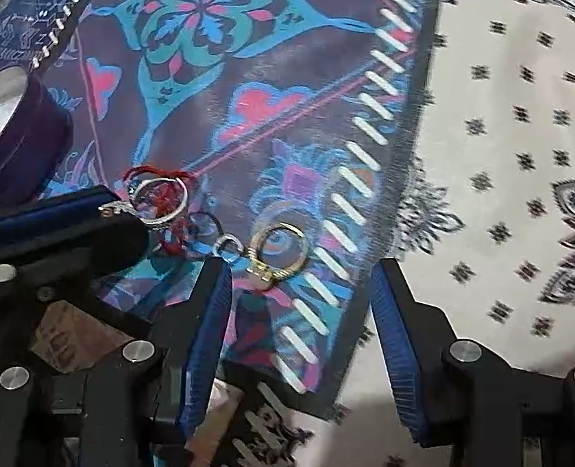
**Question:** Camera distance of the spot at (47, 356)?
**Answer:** about 141 millimeters

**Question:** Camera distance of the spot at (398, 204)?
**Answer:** about 143 millimeters

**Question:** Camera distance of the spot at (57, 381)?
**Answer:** about 75 millimeters

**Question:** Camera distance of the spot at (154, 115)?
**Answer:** about 173 millimeters

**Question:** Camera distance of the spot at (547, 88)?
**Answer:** about 135 millimeters

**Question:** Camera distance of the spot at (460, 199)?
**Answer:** about 137 millimeters

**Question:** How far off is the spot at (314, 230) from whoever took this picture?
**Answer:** about 148 millimeters

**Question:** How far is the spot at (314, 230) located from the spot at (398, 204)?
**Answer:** about 30 millimeters

